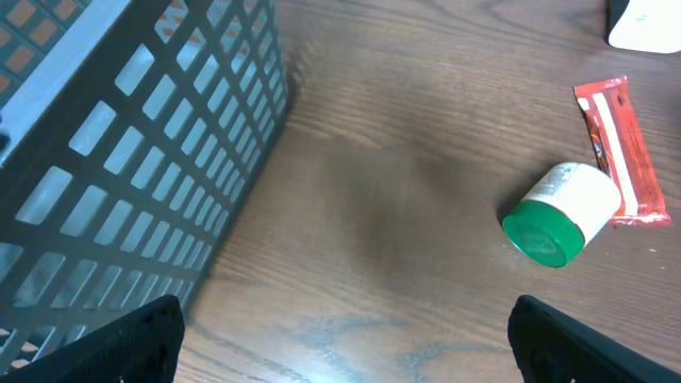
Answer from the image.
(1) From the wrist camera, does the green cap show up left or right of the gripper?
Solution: right
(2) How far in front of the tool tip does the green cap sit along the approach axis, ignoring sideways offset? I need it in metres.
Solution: 0.186
